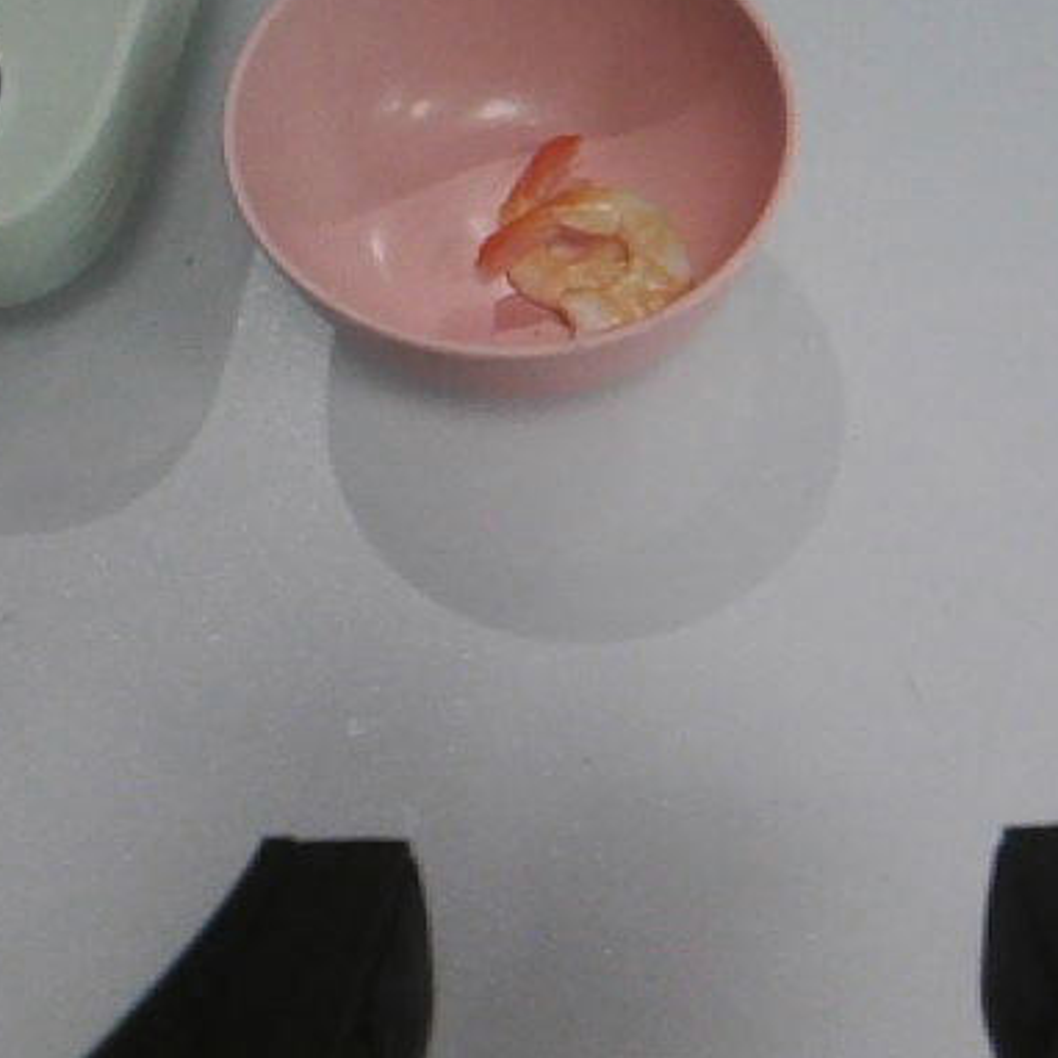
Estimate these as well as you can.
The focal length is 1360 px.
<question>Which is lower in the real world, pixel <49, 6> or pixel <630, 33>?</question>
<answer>pixel <630, 33></answer>
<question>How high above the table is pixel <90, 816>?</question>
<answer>0.0cm</answer>
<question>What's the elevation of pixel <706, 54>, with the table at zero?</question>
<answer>4.4cm</answer>
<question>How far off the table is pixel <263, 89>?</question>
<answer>5.6cm</answer>
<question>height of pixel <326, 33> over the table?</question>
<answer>5.1cm</answer>
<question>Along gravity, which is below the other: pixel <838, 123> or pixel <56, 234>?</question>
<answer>pixel <838, 123></answer>
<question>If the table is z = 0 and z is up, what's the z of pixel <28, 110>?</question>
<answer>6.0cm</answer>
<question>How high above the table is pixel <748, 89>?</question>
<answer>4.9cm</answer>
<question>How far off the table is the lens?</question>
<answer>31.7cm</answer>
